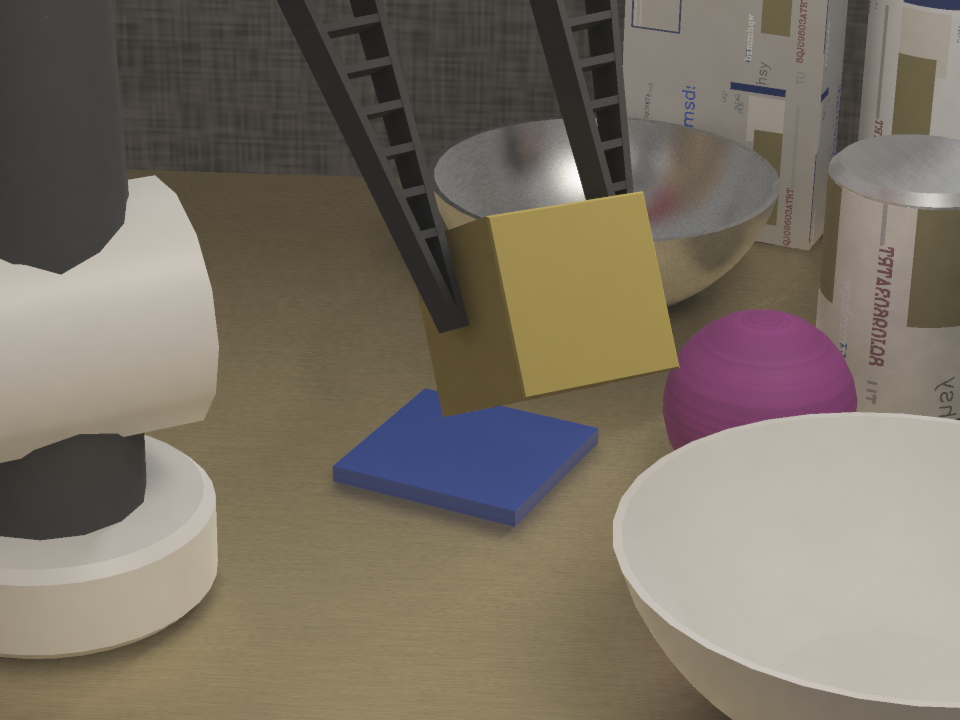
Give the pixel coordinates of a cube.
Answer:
(552, 304)

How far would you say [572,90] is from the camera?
531 mm

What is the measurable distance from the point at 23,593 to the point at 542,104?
78.1cm

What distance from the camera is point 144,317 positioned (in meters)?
0.832

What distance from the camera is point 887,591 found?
2.904 ft

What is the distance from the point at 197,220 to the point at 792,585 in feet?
1.442

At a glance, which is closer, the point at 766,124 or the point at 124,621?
the point at 124,621

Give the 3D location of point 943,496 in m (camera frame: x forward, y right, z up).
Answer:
(0.893, 0.165, -0.048)

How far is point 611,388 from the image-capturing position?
1.054 metres

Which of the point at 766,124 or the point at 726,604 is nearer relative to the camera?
the point at 726,604

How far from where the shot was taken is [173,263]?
83.9cm

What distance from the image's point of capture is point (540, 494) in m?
0.961

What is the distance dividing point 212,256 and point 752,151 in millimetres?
256

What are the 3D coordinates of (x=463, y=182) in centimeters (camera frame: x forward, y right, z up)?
(116.2, -0.8, 8.2)

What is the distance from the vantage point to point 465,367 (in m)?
0.518

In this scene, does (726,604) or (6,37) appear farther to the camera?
(726,604)

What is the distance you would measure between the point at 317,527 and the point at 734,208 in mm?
311

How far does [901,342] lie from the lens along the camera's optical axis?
983 millimetres
